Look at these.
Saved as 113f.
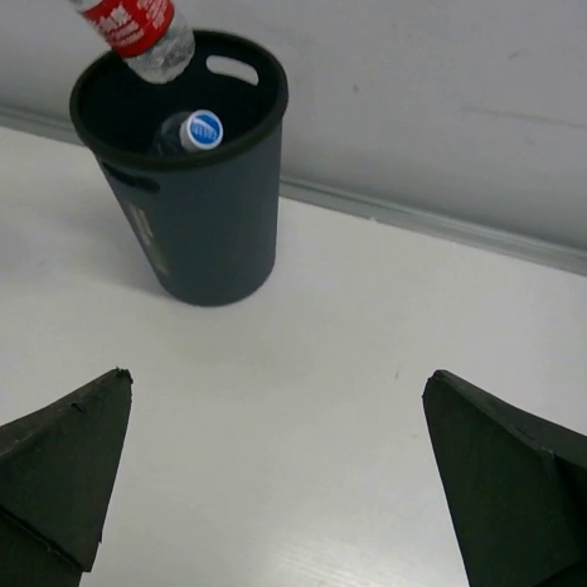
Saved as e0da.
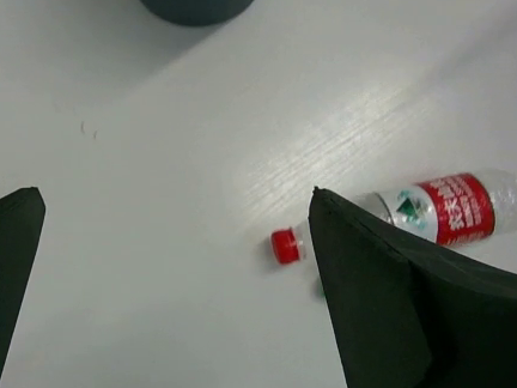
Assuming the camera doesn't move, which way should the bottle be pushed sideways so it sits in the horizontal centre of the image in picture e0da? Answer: left
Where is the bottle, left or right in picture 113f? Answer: left
